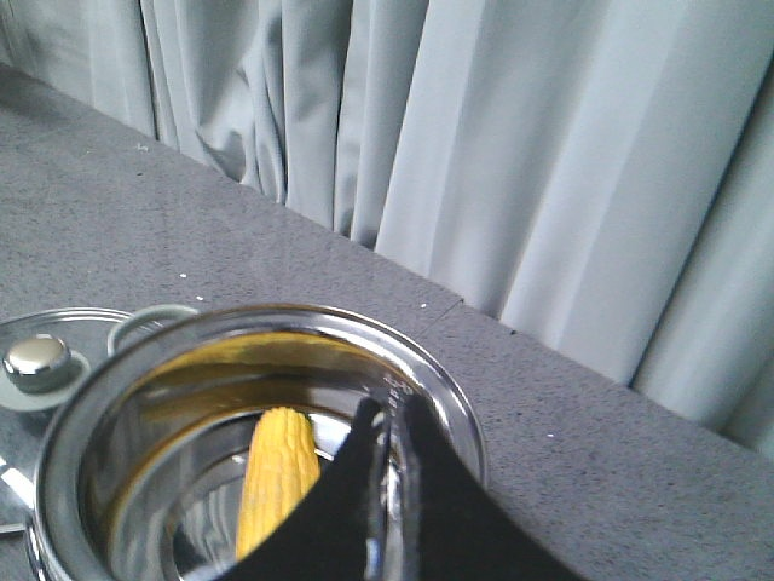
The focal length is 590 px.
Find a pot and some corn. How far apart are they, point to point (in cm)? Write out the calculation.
Pot: pixel (138, 477), depth ≈ 37.8 cm
Corn: pixel (283, 466), depth ≈ 36.0 cm
Offset across the image ≈ 9.6 cm
Depth offset = 37.8 − 36.0 = 1.8 cm
Total distance = √(offset across the image² + depth offset²) = √(9.6² + 1.8²) = 9.8 cm
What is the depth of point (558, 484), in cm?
49.0
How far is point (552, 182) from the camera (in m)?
0.57
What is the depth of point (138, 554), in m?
0.35
